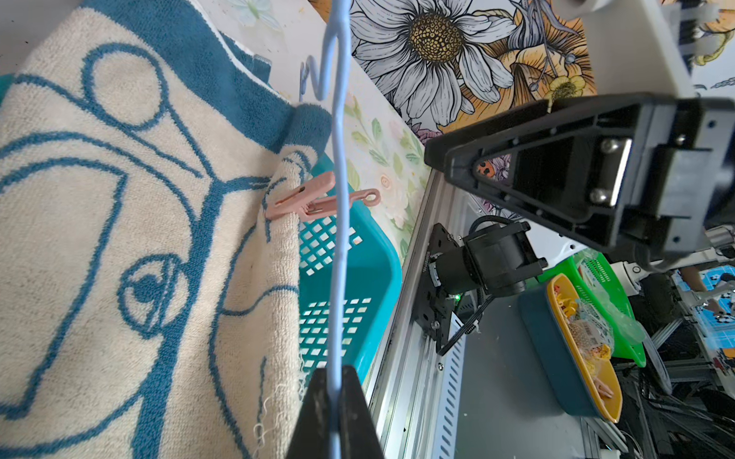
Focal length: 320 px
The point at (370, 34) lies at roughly 641 millimetres from the camera.
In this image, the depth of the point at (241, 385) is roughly 166 millimetres.
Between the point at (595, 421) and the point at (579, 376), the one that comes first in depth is the point at (579, 376).
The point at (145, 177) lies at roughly 172 millimetres from the camera.
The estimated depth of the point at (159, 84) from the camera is 186 millimetres.
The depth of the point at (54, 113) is 141 millimetres.
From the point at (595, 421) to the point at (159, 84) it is 949 millimetres.
